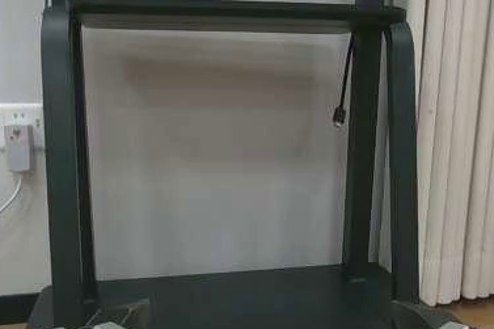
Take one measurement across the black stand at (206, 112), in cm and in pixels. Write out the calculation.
True size ≈ 55.0 cm
Endpoints: (45, 112), (414, 112)
Size in pixels = 414 - 45 = 369 px
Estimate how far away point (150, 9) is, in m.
0.672
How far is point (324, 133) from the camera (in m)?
1.086
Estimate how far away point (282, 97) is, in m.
1.046
